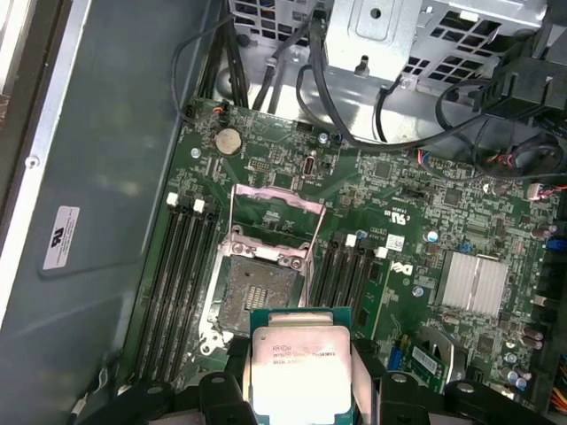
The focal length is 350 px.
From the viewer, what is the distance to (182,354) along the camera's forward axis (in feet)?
0.881

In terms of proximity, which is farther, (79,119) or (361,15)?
(361,15)

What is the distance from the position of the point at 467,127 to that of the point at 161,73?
21.8cm

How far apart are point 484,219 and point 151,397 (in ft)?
0.876

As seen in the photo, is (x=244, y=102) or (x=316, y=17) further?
(x=244, y=102)

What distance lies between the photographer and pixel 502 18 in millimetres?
201

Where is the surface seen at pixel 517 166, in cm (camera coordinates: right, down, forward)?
(18.6, -3.9, 27.3)

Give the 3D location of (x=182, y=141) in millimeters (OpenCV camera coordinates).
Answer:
(-78, -59, 277)

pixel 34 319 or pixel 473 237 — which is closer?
pixel 34 319

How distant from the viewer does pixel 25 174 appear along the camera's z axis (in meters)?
0.126

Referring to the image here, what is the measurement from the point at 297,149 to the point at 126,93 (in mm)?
133

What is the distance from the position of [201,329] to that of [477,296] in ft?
0.690

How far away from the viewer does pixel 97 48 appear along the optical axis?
142 mm

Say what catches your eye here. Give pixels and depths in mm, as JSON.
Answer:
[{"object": "cpu cover", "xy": [279, 192], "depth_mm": 273}]

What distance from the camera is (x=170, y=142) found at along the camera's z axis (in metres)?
0.269

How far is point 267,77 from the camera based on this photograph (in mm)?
293

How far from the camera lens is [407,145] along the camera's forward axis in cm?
26.7

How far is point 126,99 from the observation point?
0.184 m
